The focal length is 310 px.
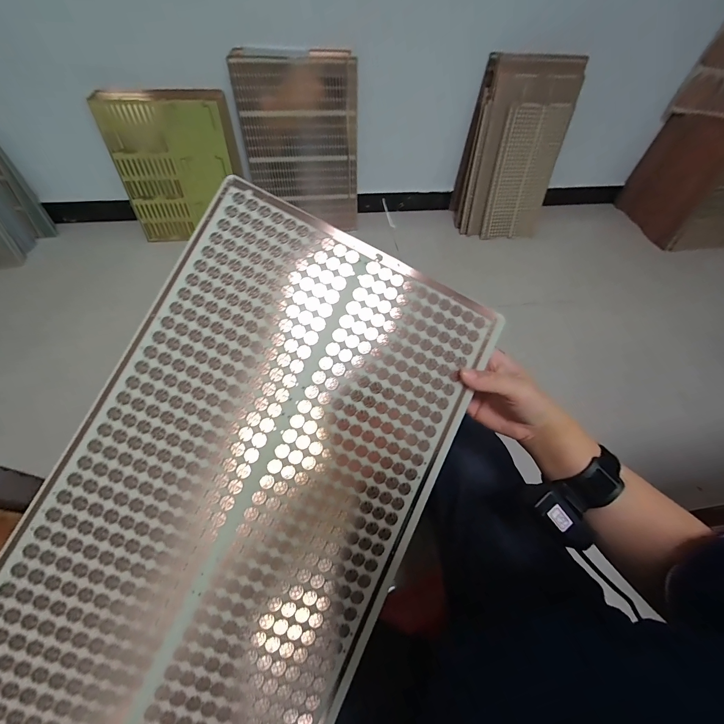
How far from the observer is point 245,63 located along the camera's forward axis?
1042 mm

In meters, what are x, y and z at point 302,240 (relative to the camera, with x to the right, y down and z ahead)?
(-0.056, -0.115, 0.297)

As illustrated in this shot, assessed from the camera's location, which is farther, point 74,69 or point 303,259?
point 74,69

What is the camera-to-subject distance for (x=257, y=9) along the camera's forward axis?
1.523 meters

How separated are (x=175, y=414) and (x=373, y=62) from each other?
2.625m

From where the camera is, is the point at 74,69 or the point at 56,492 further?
the point at 74,69

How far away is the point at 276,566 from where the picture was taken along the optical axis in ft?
1.318

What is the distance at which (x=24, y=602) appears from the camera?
9.60 inches

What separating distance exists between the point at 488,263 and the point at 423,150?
50.73 inches

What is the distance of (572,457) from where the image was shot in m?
0.314

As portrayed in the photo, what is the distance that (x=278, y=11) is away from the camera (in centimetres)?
156.4

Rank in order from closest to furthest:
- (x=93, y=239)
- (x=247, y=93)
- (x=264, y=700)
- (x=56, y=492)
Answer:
(x=56, y=492)
(x=264, y=700)
(x=247, y=93)
(x=93, y=239)

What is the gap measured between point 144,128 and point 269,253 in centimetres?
130.0

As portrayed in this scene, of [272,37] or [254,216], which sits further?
[272,37]

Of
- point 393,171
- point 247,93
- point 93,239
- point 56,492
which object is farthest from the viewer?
point 393,171

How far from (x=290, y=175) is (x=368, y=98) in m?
1.396

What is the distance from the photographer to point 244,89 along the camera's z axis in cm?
109.7

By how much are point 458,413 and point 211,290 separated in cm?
25.9

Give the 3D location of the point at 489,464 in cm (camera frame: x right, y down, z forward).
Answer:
(18.9, 15.1, 46.5)

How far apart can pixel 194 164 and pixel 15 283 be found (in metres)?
0.861

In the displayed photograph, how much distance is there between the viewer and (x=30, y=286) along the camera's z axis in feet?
4.190

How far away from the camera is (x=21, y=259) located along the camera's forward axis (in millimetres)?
1250

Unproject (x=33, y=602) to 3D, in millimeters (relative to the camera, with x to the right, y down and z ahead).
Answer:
(-256, 188, 245)
